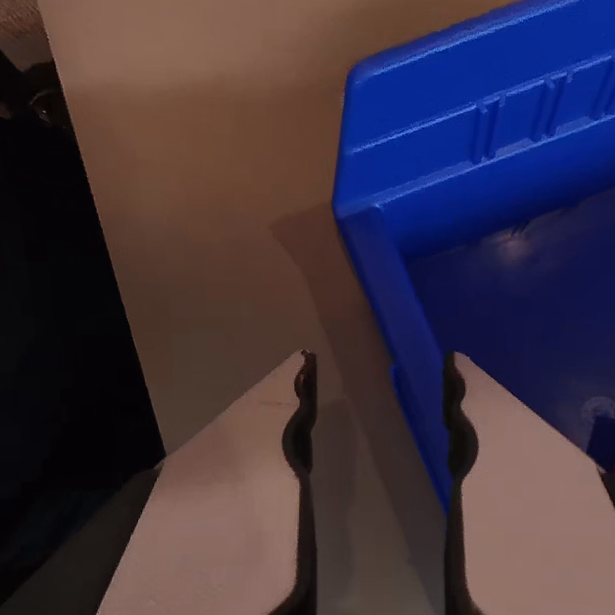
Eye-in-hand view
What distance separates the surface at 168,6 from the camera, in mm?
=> 331 millimeters or so.
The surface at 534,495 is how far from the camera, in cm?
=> It's about 8.1 centimeters away.
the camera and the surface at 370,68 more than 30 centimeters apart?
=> No
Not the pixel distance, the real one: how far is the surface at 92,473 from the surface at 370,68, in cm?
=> About 32.5 centimeters.
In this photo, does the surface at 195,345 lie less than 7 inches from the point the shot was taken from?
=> No
